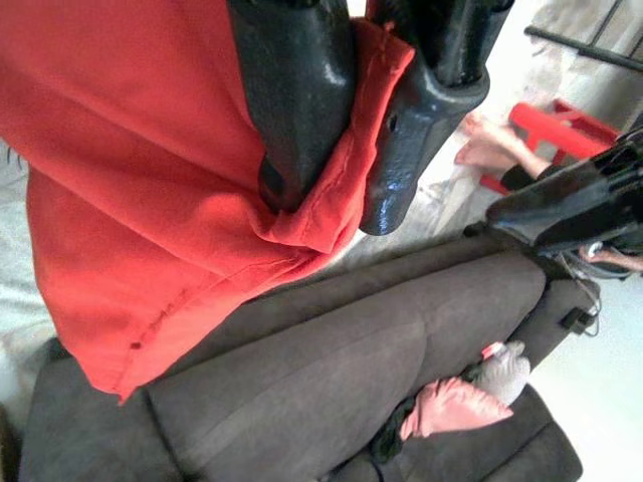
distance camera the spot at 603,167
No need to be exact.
218 mm
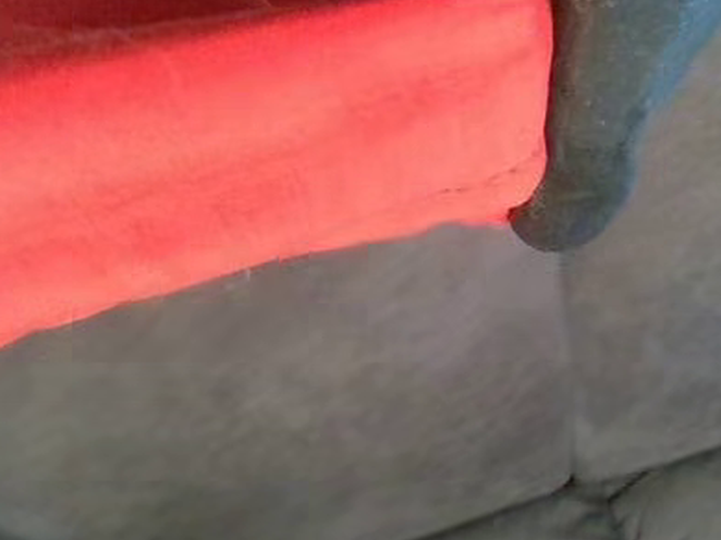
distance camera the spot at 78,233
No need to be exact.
65 mm
